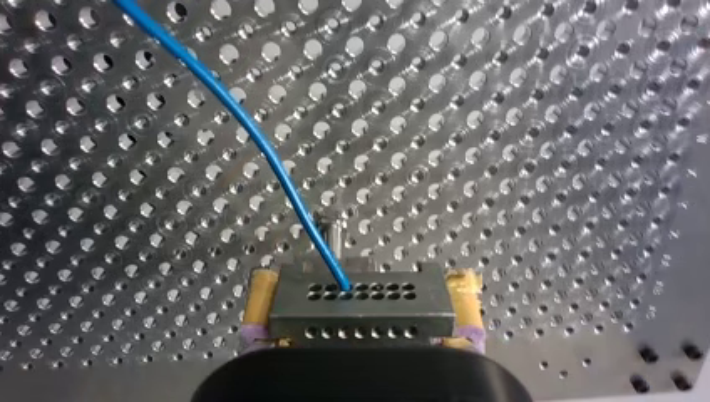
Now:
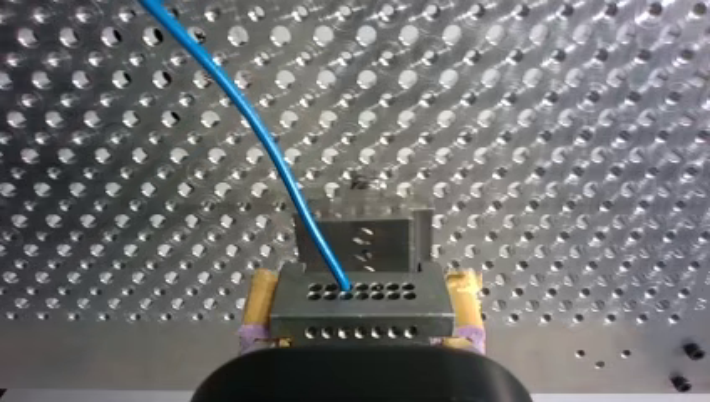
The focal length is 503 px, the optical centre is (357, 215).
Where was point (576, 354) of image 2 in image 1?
[541, 365]
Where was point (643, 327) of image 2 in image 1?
[601, 336]
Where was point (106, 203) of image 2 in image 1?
[81, 257]
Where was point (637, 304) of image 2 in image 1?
[592, 316]
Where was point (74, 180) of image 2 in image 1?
[48, 238]
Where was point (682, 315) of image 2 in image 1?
[635, 324]
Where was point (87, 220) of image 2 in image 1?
[65, 274]
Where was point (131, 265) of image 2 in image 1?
[110, 313]
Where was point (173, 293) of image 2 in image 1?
[152, 337]
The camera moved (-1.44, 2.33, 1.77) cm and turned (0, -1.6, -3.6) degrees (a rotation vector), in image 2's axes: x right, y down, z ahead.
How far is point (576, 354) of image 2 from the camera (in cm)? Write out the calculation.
In image 1: (541, 365)
Lens distortion: small
Without the rotation = (541, 365) rotated by (0, 1.6, 3.6) degrees = (547, 378)
Parallax in x = 547 - 576 = -29 px
Pixels from centre = 547 - 357 = 190 px
Depth = (focal length · move right - pixels from centre · move ahead) / parallax = (503 · (-1.44) - 190 · 1.77) / (-29) = (-724.32 - 336.3) / (-29) = -1060.62 / (-29) = 36.6 cm
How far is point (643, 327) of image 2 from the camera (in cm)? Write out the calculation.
In image 1: (601, 336)
Lens distortion: small
Without the rotation = (601, 336) rotated by (0, 1.6, 3.6) degrees = (610, 353)
Parallax in x = 610 - 643 = -33 px
Pixels from centre = 610 - 357 = 253 px
Depth = (focal length · move right - pixels from centre · move ahead) / parallax = (503 · (-1.44) - 253 · 1.77) / (-33) = (-724.32 - 447.81) / (-33) = -1172.13 / (-33) = 35.5 cm
